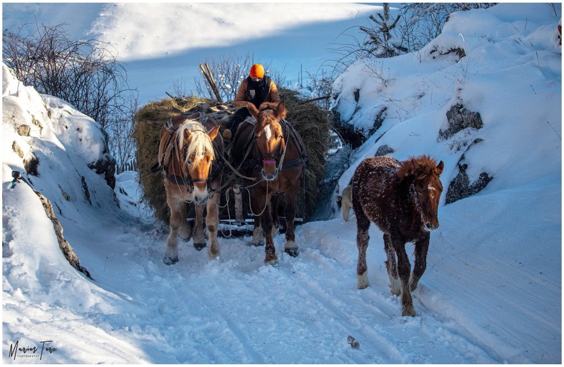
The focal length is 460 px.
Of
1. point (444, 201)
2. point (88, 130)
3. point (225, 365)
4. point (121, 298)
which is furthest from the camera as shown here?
point (88, 130)

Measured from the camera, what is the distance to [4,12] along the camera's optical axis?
29359 millimetres

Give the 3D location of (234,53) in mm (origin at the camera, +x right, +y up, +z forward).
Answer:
(-2018, 5558, 19562)

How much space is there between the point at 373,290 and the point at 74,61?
9.57 metres

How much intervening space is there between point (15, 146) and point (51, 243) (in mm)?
3010

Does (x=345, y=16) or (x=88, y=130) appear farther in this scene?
(x=345, y=16)

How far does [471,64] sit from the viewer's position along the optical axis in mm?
8359

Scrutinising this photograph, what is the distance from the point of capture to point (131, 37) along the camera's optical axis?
34.7 meters

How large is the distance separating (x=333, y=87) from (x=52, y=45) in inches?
280

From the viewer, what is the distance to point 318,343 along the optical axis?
13.3 feet

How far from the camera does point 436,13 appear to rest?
1356 cm

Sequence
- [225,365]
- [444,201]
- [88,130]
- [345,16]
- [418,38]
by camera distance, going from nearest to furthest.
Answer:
[225,365] → [444,201] → [88,130] → [418,38] → [345,16]

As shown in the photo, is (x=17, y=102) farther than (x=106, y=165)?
No

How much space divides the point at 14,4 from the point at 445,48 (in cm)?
3194

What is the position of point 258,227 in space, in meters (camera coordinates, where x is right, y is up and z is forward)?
(-0.40, -0.73, 7.56)

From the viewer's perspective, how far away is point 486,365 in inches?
138

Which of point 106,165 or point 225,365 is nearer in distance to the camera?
point 225,365

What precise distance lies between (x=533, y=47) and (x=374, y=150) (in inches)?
132

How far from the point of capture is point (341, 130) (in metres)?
10.9

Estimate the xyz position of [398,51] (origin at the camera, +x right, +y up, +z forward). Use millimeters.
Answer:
(3467, 3926, 13586)

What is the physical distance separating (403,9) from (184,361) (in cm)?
1336

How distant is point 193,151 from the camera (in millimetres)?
5906

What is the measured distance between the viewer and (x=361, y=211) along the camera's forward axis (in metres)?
5.46
